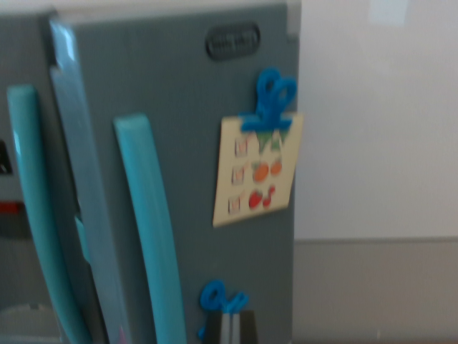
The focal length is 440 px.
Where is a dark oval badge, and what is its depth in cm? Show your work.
Pixel: (233, 41)
Edge pixels: (230, 24), (235, 58)
Span in pixels = sqrt((235 - 230)^2 + (58 - 24)^2) = 34 px
Physical span: about 2.1 cm
Depth = focal length * physical span / span in pixels = 440 * 2.1 / 34 = 27.2 cm
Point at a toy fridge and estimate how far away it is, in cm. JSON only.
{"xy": [179, 93], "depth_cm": 25.9}
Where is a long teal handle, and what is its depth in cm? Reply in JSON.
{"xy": [150, 236], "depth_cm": 24.6}
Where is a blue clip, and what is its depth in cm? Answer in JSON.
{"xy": [271, 100], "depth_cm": 30.0}
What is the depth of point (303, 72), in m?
0.574
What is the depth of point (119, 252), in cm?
25.6
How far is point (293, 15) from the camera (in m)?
0.307
